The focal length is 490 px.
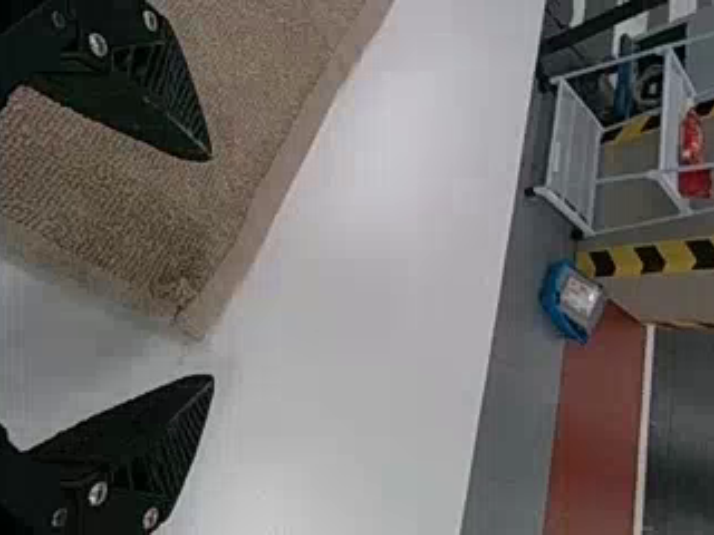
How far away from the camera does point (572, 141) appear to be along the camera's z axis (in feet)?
6.363

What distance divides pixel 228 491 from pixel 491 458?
154.3 cm

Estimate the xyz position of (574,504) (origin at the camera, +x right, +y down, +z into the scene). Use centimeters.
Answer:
(88.3, 96.5, 188.8)

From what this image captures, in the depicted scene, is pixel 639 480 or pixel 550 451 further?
pixel 639 480

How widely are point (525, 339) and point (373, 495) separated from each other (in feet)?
5.360

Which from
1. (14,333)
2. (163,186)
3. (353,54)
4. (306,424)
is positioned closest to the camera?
(14,333)

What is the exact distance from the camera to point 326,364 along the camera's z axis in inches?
9.86

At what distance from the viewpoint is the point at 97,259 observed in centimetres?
19.0

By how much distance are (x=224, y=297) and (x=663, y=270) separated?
78.48 inches

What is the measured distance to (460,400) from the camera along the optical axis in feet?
1.003

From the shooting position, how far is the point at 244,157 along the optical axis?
0.748ft

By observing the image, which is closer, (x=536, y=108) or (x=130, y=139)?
(x=130, y=139)

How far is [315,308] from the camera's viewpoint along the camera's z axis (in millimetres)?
250

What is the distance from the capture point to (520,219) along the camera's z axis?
5.954 feet

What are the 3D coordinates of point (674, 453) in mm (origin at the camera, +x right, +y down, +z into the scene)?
(1834, 1077, 2632)

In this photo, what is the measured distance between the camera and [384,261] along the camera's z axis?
0.281 m

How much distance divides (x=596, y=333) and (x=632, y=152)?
0.817 metres

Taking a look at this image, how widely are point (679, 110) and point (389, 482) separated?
1926 millimetres

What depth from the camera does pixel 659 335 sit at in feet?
8.616

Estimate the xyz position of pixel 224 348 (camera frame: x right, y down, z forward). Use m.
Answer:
(-0.058, 0.036, 0.221)

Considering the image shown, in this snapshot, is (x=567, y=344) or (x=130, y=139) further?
(x=567, y=344)

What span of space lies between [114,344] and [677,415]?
3.308m

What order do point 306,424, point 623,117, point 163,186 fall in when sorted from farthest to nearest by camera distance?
point 623,117 → point 306,424 → point 163,186
